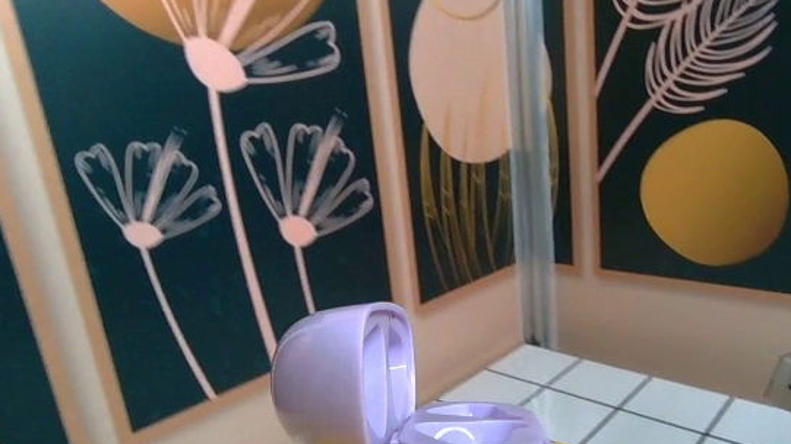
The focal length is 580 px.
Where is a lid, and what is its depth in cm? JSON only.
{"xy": [342, 374], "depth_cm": 7.1}
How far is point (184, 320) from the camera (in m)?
0.512
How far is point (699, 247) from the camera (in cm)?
73.6
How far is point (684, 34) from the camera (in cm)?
67.9
